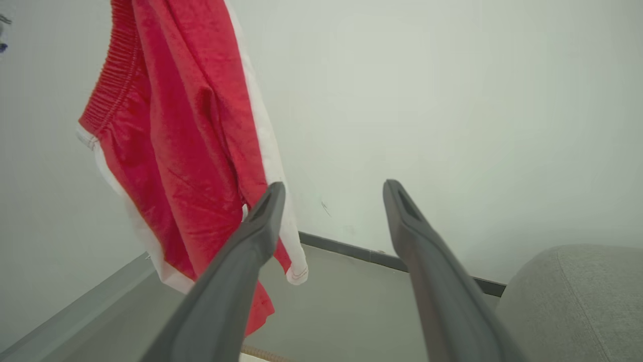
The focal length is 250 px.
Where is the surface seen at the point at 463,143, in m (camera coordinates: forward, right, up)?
(0.563, 0.314, 0.127)

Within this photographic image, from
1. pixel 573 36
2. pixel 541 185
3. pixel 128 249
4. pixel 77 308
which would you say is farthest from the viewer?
pixel 128 249

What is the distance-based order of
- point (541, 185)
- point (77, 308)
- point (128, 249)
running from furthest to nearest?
point (128, 249) → point (77, 308) → point (541, 185)

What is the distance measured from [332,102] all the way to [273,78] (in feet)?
0.623

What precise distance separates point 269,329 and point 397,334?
333 millimetres

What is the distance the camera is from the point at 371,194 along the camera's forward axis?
722 millimetres

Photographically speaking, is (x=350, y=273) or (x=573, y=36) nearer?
(x=573, y=36)

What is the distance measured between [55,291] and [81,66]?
55.1cm

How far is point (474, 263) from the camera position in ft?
2.240

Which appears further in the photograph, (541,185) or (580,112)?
(541,185)

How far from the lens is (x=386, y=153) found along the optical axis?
651mm

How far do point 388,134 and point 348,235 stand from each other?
35.3 centimetres

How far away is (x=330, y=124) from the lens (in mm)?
683

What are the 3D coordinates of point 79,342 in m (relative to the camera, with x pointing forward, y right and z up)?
(0.622, -0.648, -0.378)

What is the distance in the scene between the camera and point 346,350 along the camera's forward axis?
60.5 cm

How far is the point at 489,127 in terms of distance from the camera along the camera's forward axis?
52.8cm

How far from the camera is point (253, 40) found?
670 millimetres

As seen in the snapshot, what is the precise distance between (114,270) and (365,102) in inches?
33.17

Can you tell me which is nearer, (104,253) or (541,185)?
(541,185)

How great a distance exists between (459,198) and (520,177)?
0.426 feet

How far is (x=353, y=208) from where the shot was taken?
77.0 centimetres

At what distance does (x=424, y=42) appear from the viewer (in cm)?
51.0

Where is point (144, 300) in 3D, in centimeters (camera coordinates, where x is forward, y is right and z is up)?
(73.4, -54.2, -30.3)
